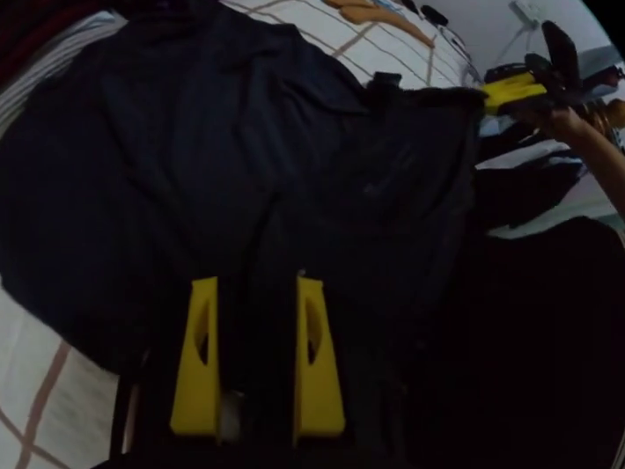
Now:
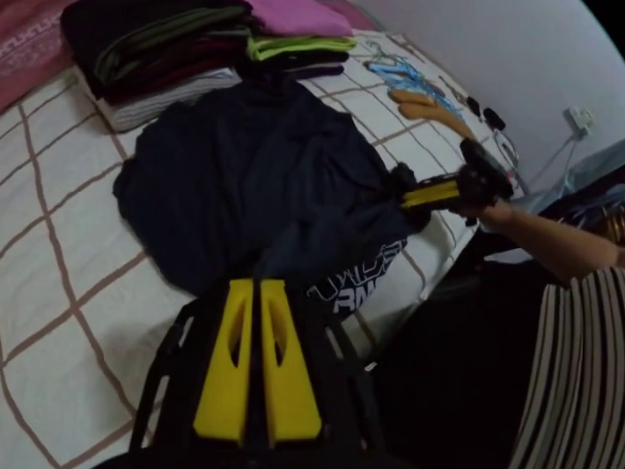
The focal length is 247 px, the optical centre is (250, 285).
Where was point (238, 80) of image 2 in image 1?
[123, 22]
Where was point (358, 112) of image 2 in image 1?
[298, 22]
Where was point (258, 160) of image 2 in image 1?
[183, 115]
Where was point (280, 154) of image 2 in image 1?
[214, 96]
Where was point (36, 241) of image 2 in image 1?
out of view
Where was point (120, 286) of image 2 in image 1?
[59, 397]
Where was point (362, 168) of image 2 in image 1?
[333, 88]
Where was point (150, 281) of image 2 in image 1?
[94, 376]
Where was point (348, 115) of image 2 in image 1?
[288, 26]
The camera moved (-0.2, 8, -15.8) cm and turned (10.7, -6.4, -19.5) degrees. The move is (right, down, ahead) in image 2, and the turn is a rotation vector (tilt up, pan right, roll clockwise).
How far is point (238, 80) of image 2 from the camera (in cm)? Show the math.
Same point in image 1: (123, 22)
Lens distortion: too large to triangulate
Depth by eye ≈ 46.7 cm
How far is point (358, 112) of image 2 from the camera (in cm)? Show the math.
Same point in image 1: (298, 22)
Lens distortion: too large to triangulate
Depth by eye ≈ 54.3 cm
